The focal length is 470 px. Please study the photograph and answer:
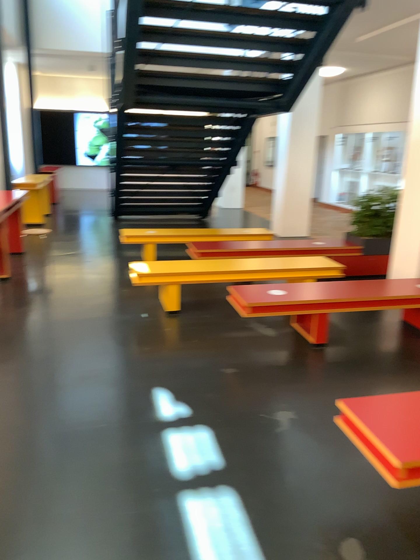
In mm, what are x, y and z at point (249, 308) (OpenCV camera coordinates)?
(329, 283, 3801)

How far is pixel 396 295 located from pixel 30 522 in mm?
3320

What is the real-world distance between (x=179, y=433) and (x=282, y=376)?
3.43 ft

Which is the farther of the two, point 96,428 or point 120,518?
point 96,428

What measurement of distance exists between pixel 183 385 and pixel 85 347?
101 cm

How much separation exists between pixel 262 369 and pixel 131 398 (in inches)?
41.2

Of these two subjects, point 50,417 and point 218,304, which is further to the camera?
point 218,304

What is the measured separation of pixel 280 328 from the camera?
442 cm

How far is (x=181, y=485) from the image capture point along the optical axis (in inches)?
91.0

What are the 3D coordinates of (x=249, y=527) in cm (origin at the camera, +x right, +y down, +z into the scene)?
(18, 113, 208)

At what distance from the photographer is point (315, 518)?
7.00 feet

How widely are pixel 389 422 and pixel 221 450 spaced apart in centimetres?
95

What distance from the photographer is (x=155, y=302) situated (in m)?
4.93

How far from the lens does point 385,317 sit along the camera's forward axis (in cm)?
468

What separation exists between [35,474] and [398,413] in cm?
180

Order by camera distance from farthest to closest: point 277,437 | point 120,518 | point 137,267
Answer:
point 137,267 → point 277,437 → point 120,518

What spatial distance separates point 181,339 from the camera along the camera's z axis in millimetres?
4074

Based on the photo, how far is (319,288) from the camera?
4.14 meters

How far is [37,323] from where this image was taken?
4281 millimetres

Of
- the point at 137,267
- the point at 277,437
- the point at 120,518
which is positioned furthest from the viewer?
the point at 137,267

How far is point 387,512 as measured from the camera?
7.13 feet

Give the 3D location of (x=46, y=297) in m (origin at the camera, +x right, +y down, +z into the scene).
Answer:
(-1.73, 0.25, 4.95)
